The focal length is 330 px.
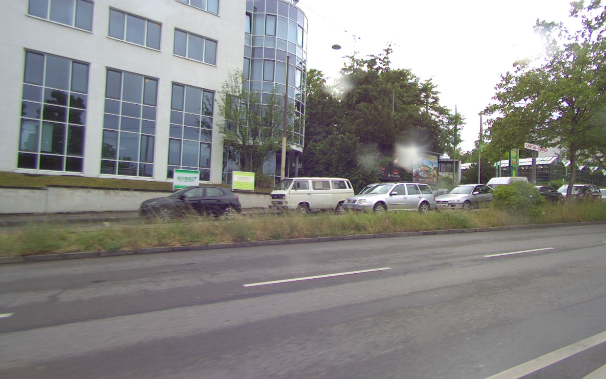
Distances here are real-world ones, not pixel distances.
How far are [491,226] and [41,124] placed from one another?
74.2ft

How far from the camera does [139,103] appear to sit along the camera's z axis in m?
20.3

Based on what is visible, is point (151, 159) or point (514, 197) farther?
point (151, 159)

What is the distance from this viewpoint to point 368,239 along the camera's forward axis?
10127mm

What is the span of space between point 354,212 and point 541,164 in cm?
6026

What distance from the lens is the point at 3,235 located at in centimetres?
732

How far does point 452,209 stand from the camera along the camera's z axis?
13371mm

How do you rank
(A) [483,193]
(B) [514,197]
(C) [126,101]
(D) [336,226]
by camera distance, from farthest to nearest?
(C) [126,101] > (A) [483,193] > (B) [514,197] > (D) [336,226]

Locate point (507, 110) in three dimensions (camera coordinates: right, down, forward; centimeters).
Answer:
(1277, -470, 2060)

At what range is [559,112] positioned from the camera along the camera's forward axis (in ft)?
56.5

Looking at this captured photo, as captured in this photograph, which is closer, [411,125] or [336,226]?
[336,226]

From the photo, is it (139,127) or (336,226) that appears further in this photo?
(139,127)

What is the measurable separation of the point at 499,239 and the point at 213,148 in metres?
17.9

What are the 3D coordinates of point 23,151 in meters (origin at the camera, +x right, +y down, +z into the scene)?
(-14.36, -1.88, 17.26)

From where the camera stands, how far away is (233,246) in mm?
8767

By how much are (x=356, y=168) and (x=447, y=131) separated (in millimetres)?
14813

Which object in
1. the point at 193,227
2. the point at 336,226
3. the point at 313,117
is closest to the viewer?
the point at 193,227

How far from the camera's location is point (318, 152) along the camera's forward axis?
94.5 ft

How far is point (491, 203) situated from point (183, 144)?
59.8 ft

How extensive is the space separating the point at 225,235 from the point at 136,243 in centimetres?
215

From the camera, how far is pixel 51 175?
53.1 ft

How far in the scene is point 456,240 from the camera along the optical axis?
9.89 metres

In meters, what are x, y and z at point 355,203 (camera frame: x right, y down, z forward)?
(2.08, 0.53, 13.22)
